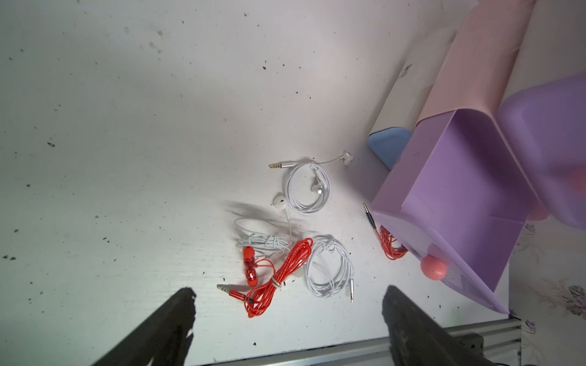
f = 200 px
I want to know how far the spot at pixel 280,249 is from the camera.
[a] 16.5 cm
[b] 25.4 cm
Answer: b
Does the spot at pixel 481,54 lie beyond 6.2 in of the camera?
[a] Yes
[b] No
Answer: a
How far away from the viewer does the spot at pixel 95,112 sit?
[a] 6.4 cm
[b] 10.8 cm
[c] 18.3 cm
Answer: c
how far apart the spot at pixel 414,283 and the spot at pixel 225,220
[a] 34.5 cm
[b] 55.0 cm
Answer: a
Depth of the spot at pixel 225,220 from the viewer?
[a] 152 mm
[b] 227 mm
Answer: b
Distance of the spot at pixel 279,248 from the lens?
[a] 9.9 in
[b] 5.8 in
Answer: a
